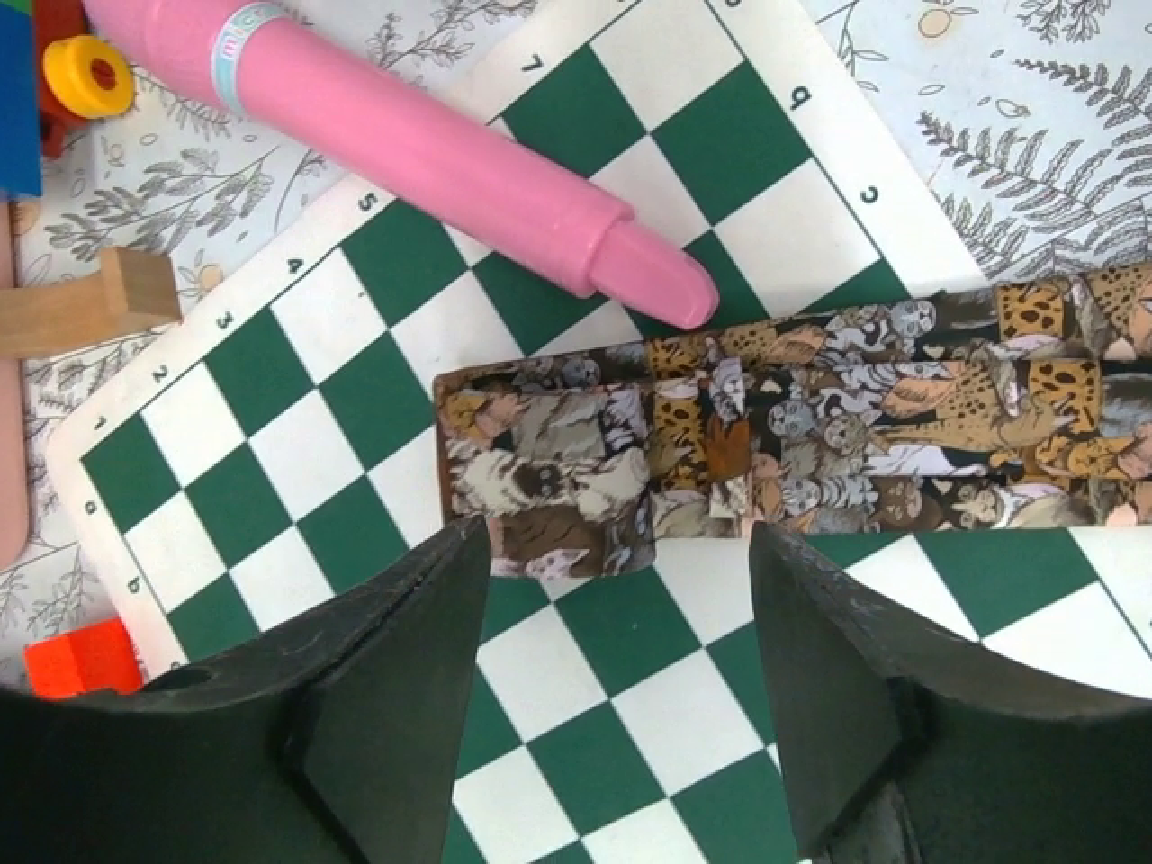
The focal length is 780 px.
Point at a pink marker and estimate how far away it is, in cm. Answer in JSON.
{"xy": [229, 53], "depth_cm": 24.1}
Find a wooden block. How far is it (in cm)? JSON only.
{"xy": [44, 319], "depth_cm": 29.9}
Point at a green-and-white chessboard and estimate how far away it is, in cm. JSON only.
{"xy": [245, 476], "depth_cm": 29.3}
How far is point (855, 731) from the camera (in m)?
0.08
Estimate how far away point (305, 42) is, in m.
0.24
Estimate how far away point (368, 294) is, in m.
0.27
